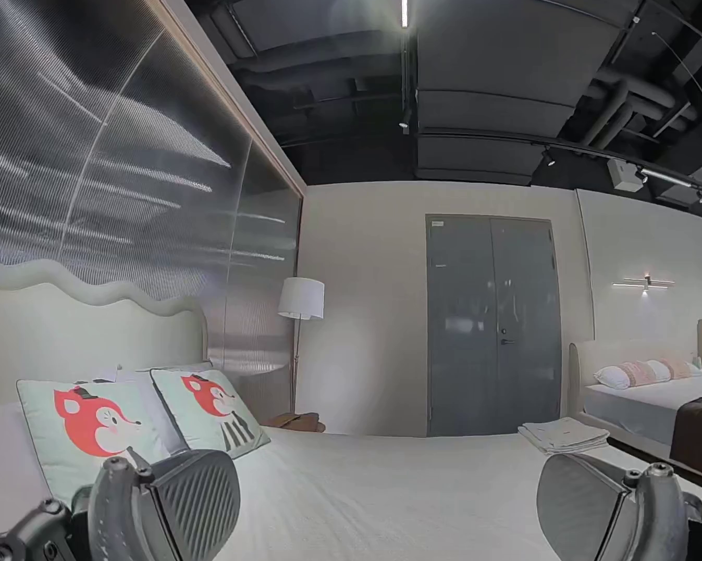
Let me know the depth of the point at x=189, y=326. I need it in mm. 1443 millimeters
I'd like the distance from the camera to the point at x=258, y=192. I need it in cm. 243.4 centimeters
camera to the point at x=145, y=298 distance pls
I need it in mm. 1173 millimeters
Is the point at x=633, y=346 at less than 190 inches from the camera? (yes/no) Yes
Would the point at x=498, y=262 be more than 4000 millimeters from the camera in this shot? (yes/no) No
